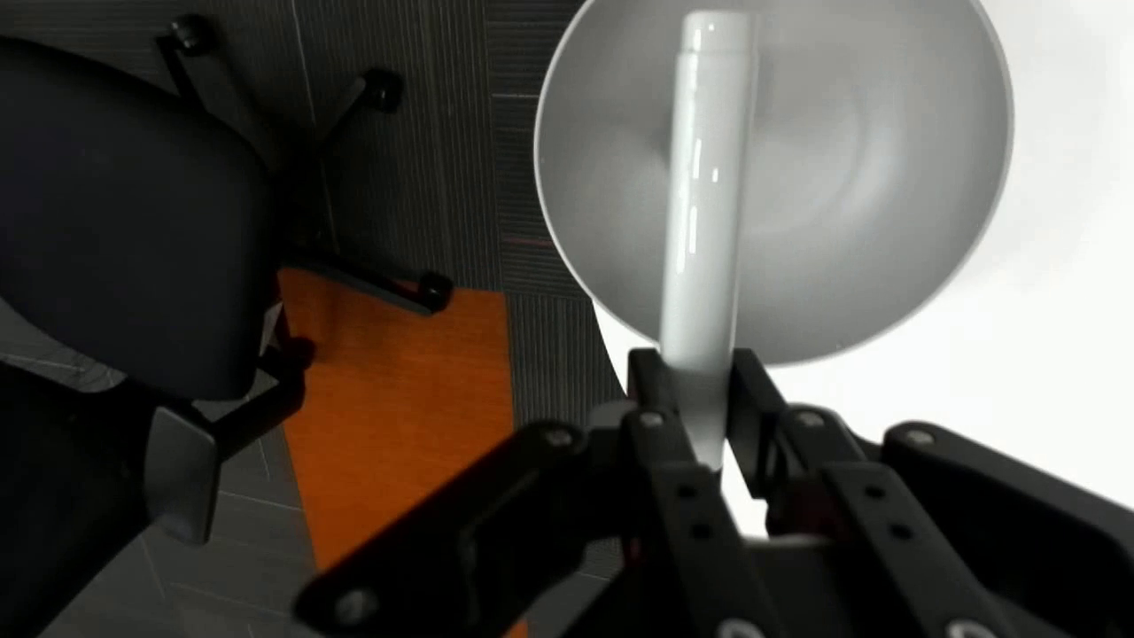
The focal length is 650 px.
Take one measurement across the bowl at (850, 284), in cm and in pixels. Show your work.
Real size ≈ 16.9 cm
Edges: (538, 182), (1002, 182)
Size in the image = 1002 − 538 = 464 px
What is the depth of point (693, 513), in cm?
9.3
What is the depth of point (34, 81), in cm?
76.8
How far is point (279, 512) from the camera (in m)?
1.661
